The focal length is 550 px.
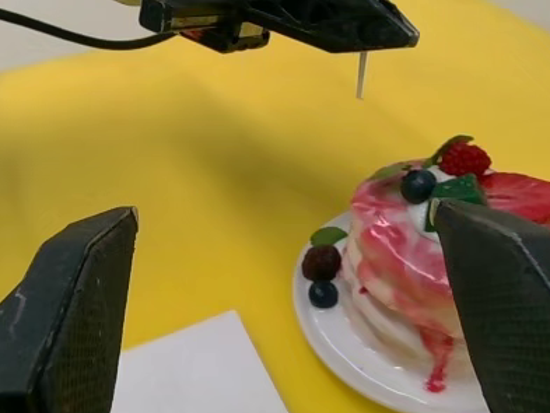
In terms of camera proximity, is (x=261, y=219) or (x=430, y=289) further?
(x=261, y=219)

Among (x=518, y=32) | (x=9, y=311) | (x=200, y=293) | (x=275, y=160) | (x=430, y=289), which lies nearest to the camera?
(x=9, y=311)

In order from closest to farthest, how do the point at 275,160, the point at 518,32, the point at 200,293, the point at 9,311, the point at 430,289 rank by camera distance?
the point at 9,311 → the point at 430,289 → the point at 200,293 → the point at 275,160 → the point at 518,32

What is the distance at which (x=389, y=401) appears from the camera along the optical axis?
21.5 cm

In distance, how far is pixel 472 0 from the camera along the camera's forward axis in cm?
52.6

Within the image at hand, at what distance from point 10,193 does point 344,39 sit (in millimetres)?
214

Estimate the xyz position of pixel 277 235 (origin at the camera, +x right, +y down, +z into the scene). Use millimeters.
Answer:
(1, 16, 290)

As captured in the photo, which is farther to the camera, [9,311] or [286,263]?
[286,263]

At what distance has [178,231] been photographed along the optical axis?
0.964 feet

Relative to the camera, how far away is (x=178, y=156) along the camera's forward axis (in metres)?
0.343

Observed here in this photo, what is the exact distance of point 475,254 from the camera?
89 millimetres

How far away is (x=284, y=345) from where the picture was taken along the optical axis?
24.2cm

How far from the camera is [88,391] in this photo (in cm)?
7.3

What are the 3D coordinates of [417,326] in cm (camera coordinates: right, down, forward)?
(5.3, 4.5, 21.1)

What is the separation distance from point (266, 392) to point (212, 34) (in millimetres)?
149

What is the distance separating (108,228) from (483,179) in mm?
172

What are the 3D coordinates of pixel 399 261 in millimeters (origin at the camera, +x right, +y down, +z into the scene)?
(44, 20, 203)

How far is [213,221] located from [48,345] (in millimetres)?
239

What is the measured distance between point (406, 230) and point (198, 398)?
0.331 ft

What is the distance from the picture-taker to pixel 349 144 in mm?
354

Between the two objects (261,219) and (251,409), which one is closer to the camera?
(251,409)

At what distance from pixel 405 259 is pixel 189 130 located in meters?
0.204

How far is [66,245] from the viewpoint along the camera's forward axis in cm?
7.5
